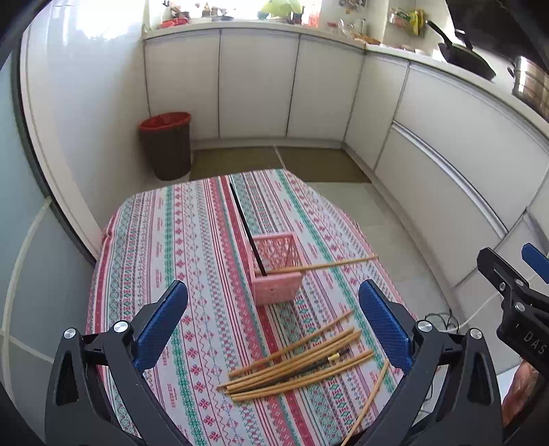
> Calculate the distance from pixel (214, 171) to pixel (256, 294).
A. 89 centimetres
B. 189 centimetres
A
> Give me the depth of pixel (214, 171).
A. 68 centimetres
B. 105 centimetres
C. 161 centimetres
B
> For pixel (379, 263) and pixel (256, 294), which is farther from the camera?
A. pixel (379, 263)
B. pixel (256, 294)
A
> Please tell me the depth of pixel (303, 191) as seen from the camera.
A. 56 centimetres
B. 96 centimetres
A
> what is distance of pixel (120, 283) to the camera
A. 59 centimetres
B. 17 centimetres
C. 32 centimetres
C
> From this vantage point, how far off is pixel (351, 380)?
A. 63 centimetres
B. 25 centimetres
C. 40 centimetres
B
